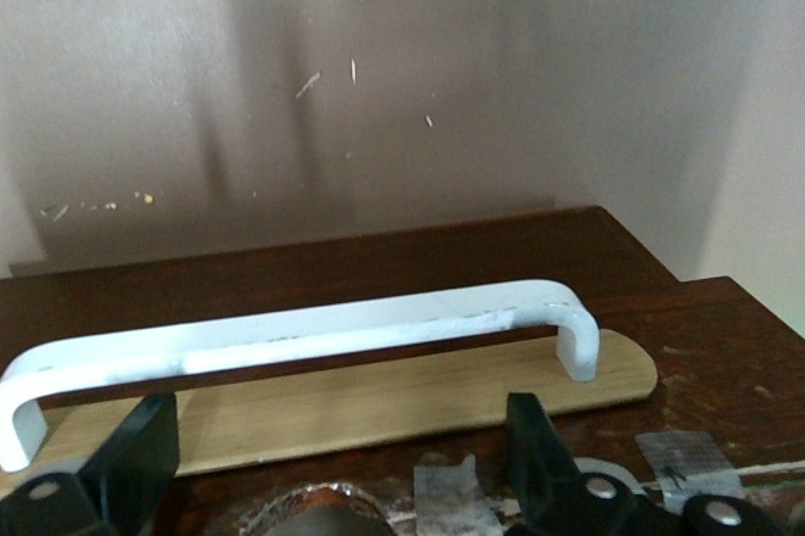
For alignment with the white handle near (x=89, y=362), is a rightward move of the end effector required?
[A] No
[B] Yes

A

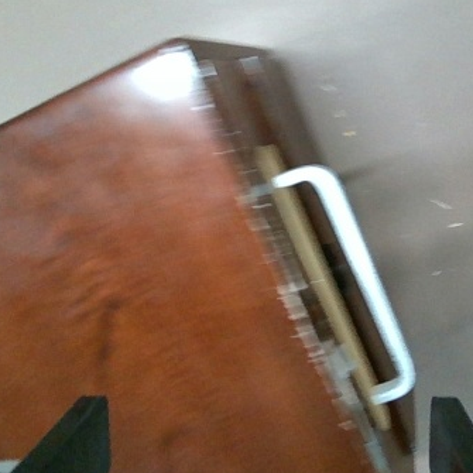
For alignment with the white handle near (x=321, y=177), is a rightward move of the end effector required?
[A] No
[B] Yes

B

